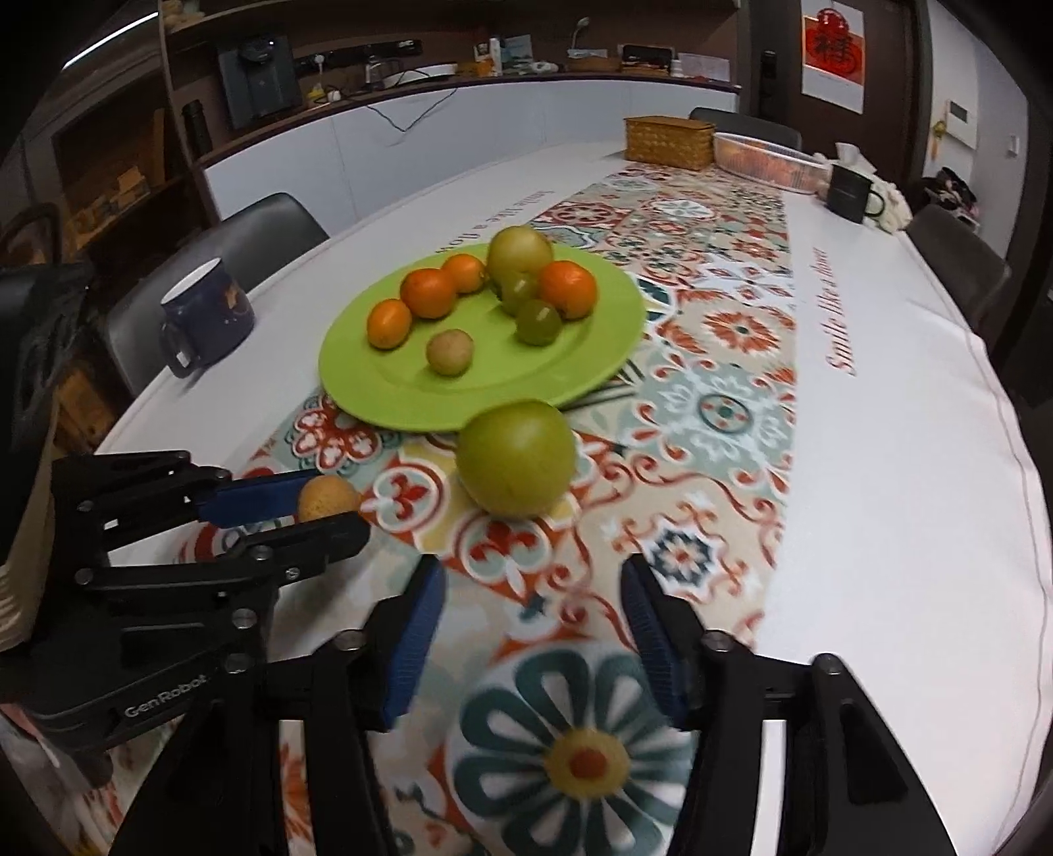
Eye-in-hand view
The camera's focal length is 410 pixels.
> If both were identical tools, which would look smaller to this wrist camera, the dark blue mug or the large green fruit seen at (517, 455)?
The dark blue mug
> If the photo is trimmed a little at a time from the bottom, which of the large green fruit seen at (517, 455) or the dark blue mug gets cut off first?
The large green fruit
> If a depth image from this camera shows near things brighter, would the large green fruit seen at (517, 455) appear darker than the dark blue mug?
No
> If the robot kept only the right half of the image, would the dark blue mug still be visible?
No
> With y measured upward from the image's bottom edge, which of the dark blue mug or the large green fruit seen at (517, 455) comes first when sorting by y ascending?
The large green fruit
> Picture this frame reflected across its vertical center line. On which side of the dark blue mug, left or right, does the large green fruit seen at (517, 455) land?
Left
